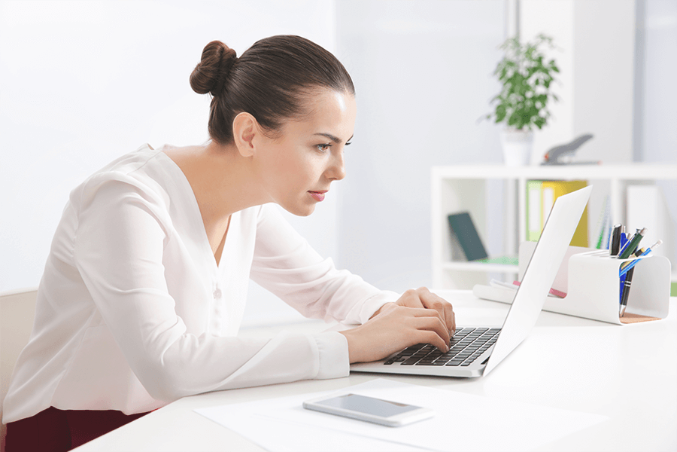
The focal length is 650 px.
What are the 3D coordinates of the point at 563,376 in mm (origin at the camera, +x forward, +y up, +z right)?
(946, -218, 327)

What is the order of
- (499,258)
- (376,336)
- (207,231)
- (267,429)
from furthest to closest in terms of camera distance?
1. (499,258)
2. (207,231)
3. (376,336)
4. (267,429)

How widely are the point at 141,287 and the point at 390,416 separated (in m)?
0.44

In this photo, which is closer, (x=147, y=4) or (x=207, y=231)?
(x=207, y=231)

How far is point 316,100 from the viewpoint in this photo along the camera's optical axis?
1.16 meters

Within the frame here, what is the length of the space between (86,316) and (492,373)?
700mm

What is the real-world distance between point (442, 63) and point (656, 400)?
3.38 meters

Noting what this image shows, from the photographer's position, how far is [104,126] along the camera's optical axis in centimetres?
293

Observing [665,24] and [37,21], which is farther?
[665,24]

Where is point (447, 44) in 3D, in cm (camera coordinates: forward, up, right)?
(399, 111, 67)

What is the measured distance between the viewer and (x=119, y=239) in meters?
0.99

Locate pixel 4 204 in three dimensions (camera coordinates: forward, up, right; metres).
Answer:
(2.66, 0.09, -1.37)

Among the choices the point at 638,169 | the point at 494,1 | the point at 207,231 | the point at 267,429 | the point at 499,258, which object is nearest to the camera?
the point at 267,429

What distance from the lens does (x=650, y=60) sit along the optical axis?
359 cm

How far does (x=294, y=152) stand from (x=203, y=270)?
27 centimetres

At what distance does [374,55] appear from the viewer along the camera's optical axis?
3.87m

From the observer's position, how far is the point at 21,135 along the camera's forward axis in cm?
270

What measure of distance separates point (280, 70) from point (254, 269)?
0.53 m

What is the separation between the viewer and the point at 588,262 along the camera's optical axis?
1332mm

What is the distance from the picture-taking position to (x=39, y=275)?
281cm

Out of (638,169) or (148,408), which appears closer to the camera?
(148,408)

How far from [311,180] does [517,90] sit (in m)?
2.16

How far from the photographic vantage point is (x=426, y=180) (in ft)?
13.3
